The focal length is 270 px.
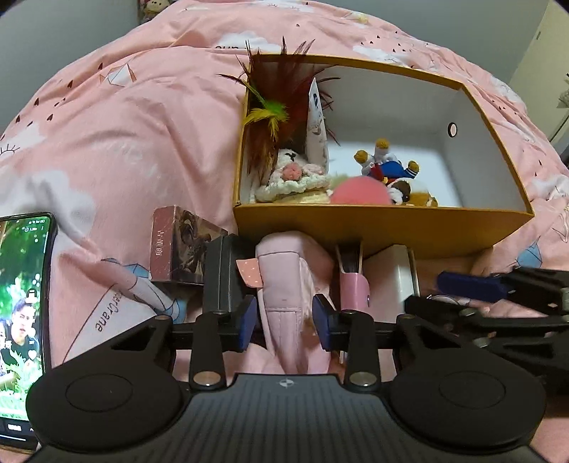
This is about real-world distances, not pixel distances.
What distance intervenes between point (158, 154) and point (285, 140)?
0.14 meters

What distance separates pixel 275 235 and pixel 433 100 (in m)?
0.32

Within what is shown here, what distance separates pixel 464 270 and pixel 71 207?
403 mm

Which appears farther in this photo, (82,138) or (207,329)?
(82,138)

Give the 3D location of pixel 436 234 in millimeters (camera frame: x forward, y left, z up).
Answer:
(223, -142, 3)

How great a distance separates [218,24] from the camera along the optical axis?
0.41m

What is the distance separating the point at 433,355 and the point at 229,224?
0.23m

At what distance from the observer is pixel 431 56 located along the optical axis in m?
0.72

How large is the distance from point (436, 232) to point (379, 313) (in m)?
0.09

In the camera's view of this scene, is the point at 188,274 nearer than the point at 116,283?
No

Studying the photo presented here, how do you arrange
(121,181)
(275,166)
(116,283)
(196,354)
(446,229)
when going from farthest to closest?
1. (275,166)
2. (446,229)
3. (121,181)
4. (116,283)
5. (196,354)

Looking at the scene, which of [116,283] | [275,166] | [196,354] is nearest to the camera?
[196,354]

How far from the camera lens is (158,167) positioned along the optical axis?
0.21 meters

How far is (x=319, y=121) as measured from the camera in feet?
0.84

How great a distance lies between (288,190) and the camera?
0.731 ft

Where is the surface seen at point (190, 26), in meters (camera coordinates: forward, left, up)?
(0.399, 0.202, 0.445)

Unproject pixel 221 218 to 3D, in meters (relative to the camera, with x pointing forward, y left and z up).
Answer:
(0.263, 0.066, 0.019)

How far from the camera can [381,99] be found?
0.32m

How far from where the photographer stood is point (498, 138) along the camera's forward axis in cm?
22.8

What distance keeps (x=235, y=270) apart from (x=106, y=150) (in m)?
0.15

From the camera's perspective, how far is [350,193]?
0.797 feet

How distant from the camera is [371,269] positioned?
0.806 feet

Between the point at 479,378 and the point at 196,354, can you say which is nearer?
the point at 479,378
